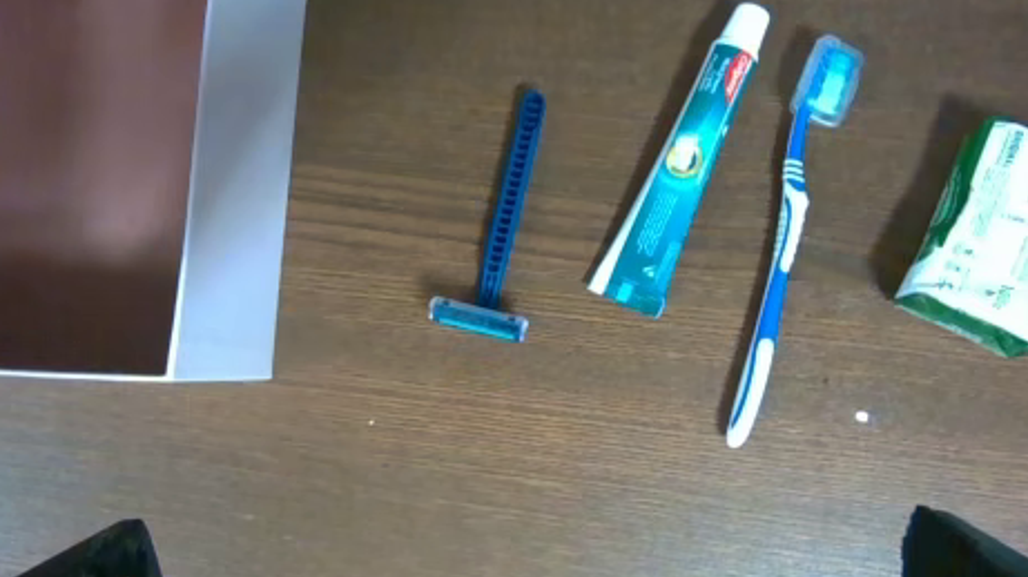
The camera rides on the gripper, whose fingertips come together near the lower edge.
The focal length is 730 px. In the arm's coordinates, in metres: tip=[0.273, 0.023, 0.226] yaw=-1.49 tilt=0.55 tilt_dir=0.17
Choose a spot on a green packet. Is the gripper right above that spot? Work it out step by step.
Green packet: at (988, 279)
Where the gripper would land: (534, 436)
Offset right in the picture ≈ 0.186 m
Offset up in the picture ≈ 0.067 m
Picture right, in the arm's axes = (cos(yaw), sin(yaw)) = (cos(-1.49), sin(-1.49)) = (0.081, -0.997)
Picture up, in the arm's axes = (-sin(yaw), cos(yaw)) = (0.997, 0.081)
Move = offset right * picture right + offset up * picture up = 0.186 * (0.081, -0.997) + 0.067 * (0.997, 0.081) = (0.082, -0.180) m
Target = tip + move = (0.273, 0.023) + (0.082, -0.180) = (0.355, -0.157) m
Length of the move = sqrt(0.082^2 + (-0.180)^2) = 0.198 m
Lined up (within 0.02 m)? 0.198 >= 0.02, so no
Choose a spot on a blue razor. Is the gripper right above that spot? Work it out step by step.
Blue razor: at (478, 317)
Where the gripper would land: (534, 436)
Offset right in the picture ≈ -0.025 m
Offset up in the picture ≈ 0.053 m
Picture right, in the arm's axes = (cos(yaw), sin(yaw)) = (cos(-1.49), sin(-1.49)) = (0.081, -0.997)
Picture up, in the arm's axes = (-sin(yaw), cos(yaw)) = (0.997, 0.081)
Move = offset right * picture right + offset up * picture up = -0.025 * (0.081, -0.997) + 0.053 * (0.997, 0.081) = (0.051, 0.029) m
Target = tip + move = (0.273, 0.023) + (0.051, 0.029) = (0.324, 0.052) m
Length of the move = sqrt(0.051^2 + 0.029^2) = 0.059 m
Lined up (within 0.02 m)? 0.059 >= 0.02, so no
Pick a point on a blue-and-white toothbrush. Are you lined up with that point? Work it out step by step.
Blue-and-white toothbrush: at (819, 105)
Where the gripper would land: (534, 436)
Offset right in the picture ≈ 0.128 m
Offset up in the picture ≈ 0.149 m
Picture right, in the arm's axes = (cos(yaw), sin(yaw)) = (cos(-1.49), sin(-1.49)) = (0.081, -0.997)
Picture up, in the arm's axes = (-sin(yaw), cos(yaw)) = (0.997, 0.081)
Move = offset right * picture right + offset up * picture up = 0.128 * (0.081, -0.997) + 0.149 * (0.997, 0.081) = (0.159, -0.116) m
Target = tip + move = (0.273, 0.023) + (0.159, -0.116) = (0.432, -0.093) m
Length of the move = sqrt(0.159^2 + (-0.116)^2) = 0.197 m
Lined up (within 0.02 m)? 0.197 >= 0.02, so no
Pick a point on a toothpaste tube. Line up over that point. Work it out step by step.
Toothpaste tube: at (632, 277)
Where the gripper would land: (534, 436)
Offset right in the picture ≈ 0.044 m
Offset up in the picture ≈ 0.072 m
Picture right, in the arm's axes = (cos(yaw), sin(yaw)) = (cos(-1.49), sin(-1.49)) = (0.081, -0.997)
Picture up, in the arm's axes = (-sin(yaw), cos(yaw)) = (0.997, 0.081)
Move = offset right * picture right + offset up * picture up = 0.044 * (0.081, -0.997) + 0.072 * (0.997, 0.081) = (0.075, -0.038) m
Target = tip + move = (0.273, 0.023) + (0.075, -0.038) = (0.348, -0.015) m
Length of the move = sqrt(0.075^2 + (-0.038)^2) = 0.084 m
Lined up before moving (within 0.02 m)? 0.084 >= 0.02, so no
